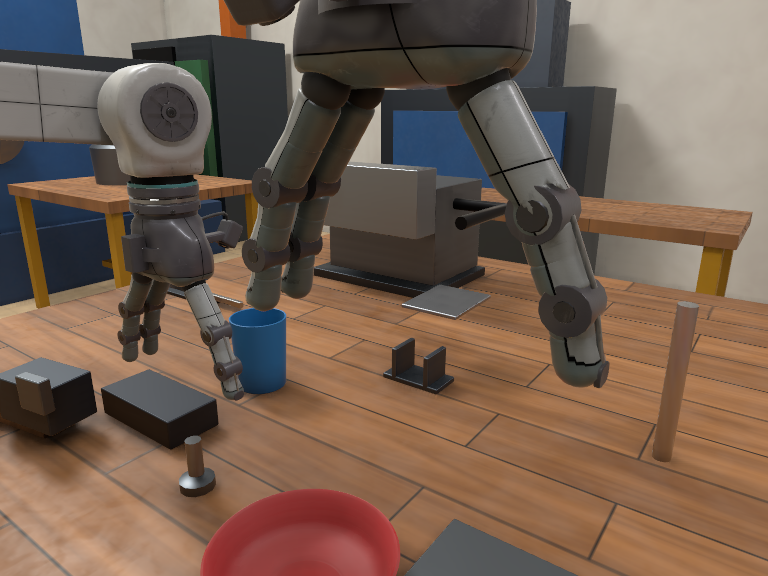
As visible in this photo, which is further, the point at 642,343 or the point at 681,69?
the point at 681,69

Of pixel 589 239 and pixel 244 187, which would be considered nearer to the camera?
pixel 244 187

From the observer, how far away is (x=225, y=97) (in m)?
4.963

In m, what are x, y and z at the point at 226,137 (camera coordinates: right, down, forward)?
(-1.404, -1.342, 5.047)

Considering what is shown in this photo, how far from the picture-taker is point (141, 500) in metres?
0.558

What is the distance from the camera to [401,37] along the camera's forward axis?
182 millimetres

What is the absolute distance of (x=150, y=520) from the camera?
0.531 metres

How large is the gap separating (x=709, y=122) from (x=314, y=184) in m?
4.115

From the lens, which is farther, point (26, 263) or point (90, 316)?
point (26, 263)

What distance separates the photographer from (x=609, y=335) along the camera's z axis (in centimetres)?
96.8

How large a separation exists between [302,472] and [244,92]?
16.611ft

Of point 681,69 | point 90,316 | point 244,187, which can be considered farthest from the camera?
point 681,69

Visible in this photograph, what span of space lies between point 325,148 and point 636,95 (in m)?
4.181

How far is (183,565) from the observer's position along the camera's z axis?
0.479m

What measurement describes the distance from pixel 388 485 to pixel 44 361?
0.444 metres

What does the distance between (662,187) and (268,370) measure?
383.5 centimetres

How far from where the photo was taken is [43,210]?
3.777 m

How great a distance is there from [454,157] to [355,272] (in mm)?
2968

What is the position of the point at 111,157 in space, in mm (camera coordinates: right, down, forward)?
(-1571, -752, 3264)

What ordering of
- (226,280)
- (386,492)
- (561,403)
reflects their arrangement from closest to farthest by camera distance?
(386,492), (561,403), (226,280)

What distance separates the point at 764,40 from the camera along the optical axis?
3.371m

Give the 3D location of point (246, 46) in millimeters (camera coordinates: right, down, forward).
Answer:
(-1226, -2152, 5046)

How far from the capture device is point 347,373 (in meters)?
0.826
